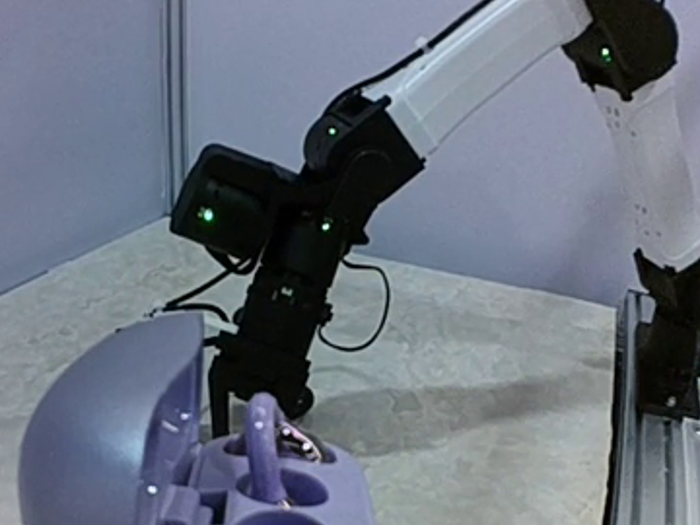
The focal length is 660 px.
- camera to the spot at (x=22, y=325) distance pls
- 66.9cm
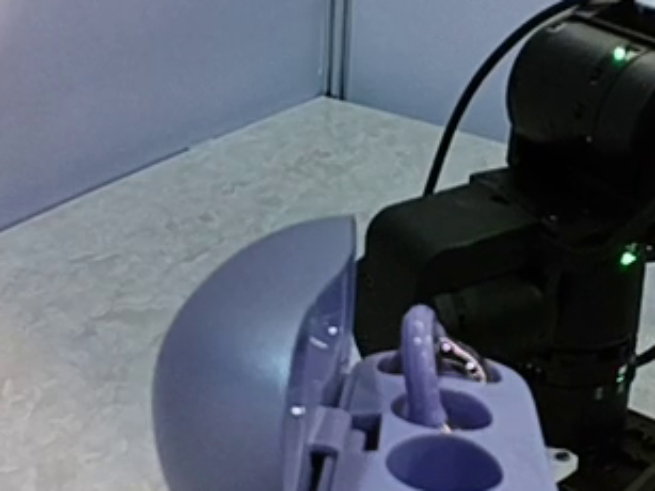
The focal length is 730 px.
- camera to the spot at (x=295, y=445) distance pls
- 7.9cm
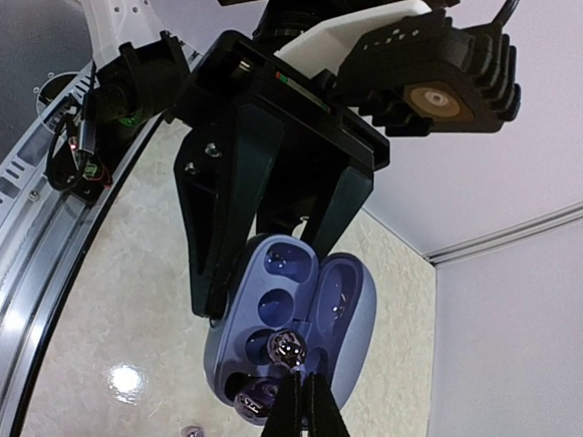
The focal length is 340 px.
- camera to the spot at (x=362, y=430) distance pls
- 48.6cm
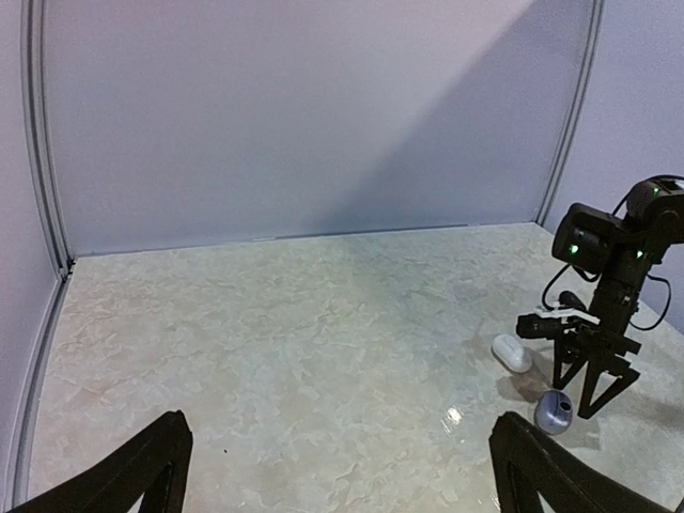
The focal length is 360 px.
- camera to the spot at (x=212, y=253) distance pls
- 58.7cm
